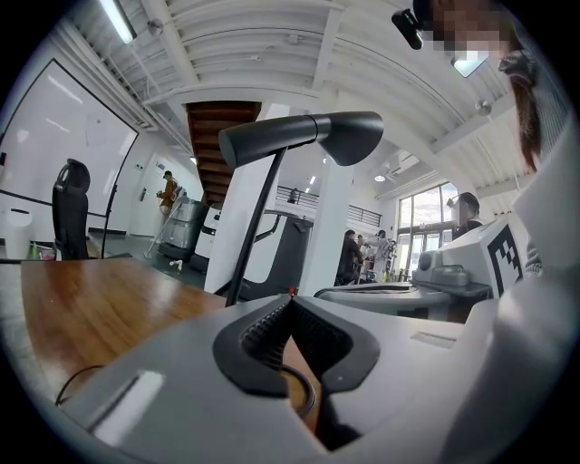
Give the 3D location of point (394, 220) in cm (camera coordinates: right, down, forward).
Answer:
(604.4, -52.6, 677.5)

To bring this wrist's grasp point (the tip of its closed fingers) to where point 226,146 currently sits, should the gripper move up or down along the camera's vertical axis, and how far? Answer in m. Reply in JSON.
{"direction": "up", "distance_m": 0.144}

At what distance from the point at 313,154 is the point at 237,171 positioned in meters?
5.789

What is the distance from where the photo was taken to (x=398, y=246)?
646.2cm

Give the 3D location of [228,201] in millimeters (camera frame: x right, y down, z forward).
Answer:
(-568, -262, 1195)

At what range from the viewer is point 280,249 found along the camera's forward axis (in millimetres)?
1405

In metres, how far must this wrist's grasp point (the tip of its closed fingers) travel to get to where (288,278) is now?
1.341

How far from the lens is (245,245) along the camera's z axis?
14.6cm

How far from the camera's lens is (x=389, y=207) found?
23.548 feet

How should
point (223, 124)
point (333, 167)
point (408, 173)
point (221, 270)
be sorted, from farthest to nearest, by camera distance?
point (408, 173) → point (223, 124) → point (221, 270) → point (333, 167)

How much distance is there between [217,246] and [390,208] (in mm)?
9082

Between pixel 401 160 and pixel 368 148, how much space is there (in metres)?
7.131

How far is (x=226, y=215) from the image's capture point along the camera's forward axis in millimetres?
1180

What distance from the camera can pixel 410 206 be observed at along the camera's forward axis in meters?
6.079

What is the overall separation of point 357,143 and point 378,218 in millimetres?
8652

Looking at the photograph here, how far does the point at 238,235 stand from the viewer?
156.4 centimetres

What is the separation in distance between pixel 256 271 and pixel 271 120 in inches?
55.20

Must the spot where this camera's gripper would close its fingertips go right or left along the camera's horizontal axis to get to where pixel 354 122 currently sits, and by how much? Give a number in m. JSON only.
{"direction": "right", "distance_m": 0.105}

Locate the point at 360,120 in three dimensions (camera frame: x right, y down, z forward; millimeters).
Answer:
(126, -197, 190)

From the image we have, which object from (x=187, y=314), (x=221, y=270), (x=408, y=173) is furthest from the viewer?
(x=408, y=173)

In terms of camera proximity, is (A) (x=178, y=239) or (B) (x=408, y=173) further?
(B) (x=408, y=173)

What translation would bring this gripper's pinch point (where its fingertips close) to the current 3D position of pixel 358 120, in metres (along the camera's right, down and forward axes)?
(0.113, -0.247, 0.080)

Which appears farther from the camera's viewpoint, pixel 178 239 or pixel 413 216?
pixel 413 216

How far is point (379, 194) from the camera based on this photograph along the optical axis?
286.83 inches

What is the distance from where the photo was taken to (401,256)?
6112 millimetres

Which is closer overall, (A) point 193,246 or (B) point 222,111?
(B) point 222,111

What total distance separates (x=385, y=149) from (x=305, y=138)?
6.901 m
